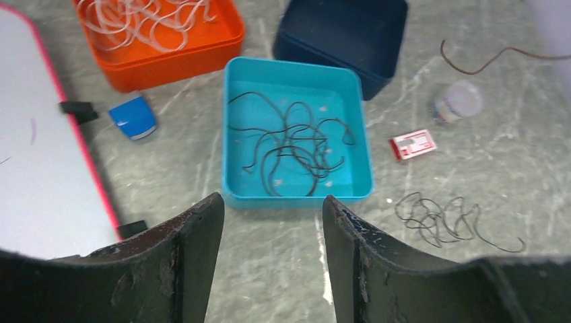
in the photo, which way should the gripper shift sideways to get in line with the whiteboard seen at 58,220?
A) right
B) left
B
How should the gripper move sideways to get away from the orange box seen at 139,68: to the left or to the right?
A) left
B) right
B
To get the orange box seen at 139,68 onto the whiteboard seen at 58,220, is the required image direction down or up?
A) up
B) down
B
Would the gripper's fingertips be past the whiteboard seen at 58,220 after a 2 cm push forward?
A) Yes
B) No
B
